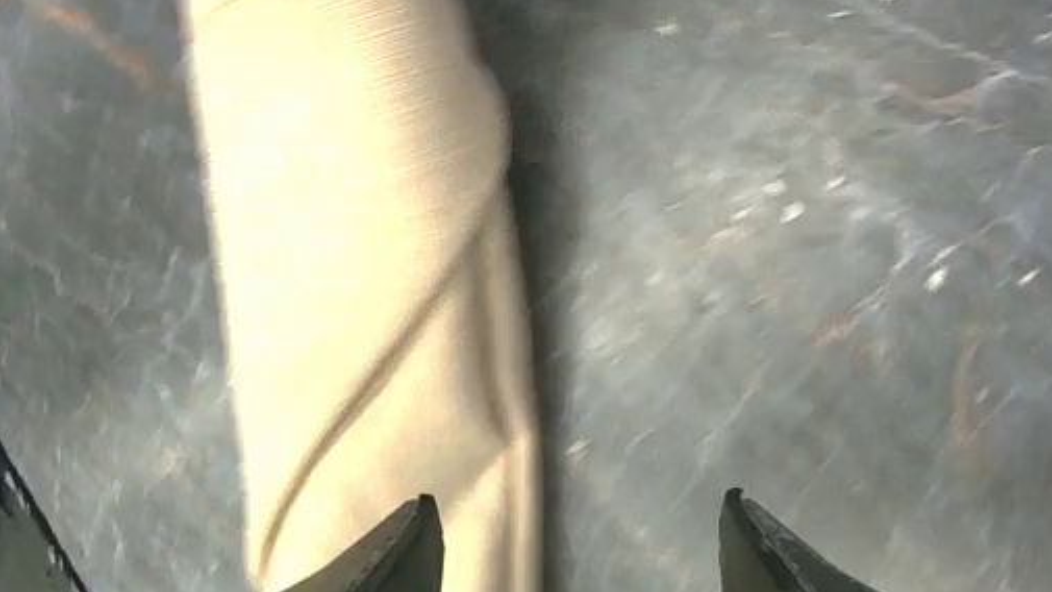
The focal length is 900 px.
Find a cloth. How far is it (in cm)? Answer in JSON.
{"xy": [351, 121], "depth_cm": 18.5}
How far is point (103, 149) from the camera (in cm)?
29.1
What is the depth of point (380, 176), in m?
0.188
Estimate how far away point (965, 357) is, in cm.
17.9
